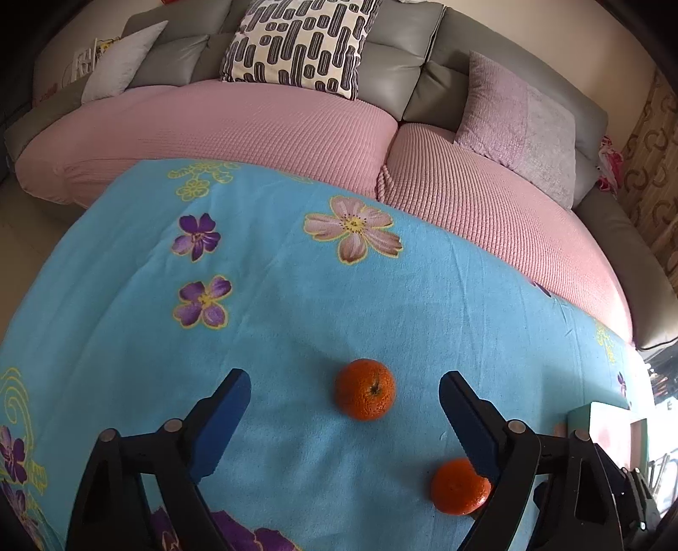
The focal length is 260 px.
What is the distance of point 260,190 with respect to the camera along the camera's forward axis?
0.23 meters

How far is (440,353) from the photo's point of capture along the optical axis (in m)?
0.18

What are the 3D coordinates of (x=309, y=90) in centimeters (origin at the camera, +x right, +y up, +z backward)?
(-8.3, 50.9, -48.1)

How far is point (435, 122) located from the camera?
61.7 cm

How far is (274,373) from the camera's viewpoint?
14.8 centimetres

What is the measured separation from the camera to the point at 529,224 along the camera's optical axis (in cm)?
35.5

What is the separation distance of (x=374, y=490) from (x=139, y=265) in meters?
0.23

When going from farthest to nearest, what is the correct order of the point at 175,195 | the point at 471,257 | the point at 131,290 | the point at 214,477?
the point at 471,257 > the point at 175,195 > the point at 131,290 > the point at 214,477

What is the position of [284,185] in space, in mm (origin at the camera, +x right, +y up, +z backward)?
(-59, 113, -237)

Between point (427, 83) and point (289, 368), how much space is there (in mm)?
856

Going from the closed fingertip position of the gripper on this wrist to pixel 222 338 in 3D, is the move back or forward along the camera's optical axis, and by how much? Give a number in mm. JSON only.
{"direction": "forward", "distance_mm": 19}

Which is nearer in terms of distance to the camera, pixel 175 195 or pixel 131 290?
pixel 131 290

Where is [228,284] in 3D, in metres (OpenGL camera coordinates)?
(-0.080, 0.010, -0.169)

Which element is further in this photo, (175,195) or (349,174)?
(349,174)

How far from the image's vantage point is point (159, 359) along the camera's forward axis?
129 millimetres

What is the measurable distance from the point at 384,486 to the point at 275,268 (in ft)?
0.54

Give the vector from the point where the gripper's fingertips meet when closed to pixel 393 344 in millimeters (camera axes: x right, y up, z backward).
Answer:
(35, 3, -48)

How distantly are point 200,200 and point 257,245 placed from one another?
82 mm

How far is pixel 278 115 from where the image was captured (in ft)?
1.18

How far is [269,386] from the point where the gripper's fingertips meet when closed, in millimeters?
48

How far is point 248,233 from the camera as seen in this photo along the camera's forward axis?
0.20 metres

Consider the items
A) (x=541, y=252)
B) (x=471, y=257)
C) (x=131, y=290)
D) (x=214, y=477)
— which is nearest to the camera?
(x=214, y=477)

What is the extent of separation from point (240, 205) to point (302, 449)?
0.654ft

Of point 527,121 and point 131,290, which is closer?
point 131,290

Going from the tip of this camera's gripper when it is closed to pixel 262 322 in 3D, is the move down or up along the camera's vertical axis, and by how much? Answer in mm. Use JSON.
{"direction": "up", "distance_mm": 20}

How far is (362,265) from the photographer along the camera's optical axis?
20.8 cm

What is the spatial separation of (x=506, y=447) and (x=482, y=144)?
64.7 centimetres
